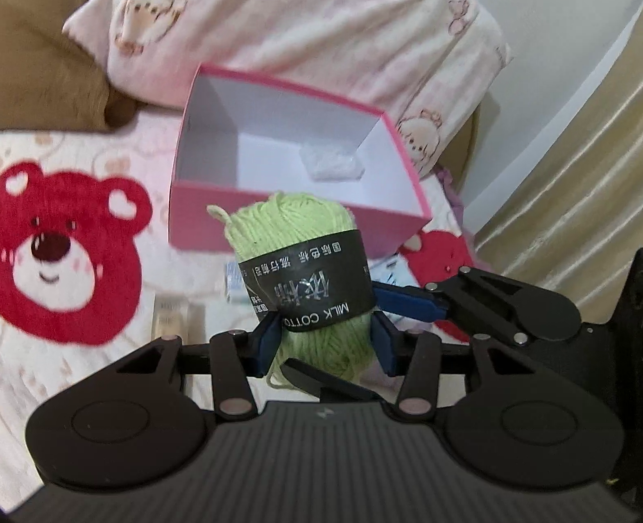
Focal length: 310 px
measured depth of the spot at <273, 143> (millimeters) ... 433
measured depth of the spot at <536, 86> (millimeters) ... 592
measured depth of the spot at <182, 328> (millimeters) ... 268
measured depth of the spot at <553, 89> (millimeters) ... 591
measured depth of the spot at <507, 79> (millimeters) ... 581
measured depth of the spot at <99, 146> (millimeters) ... 304
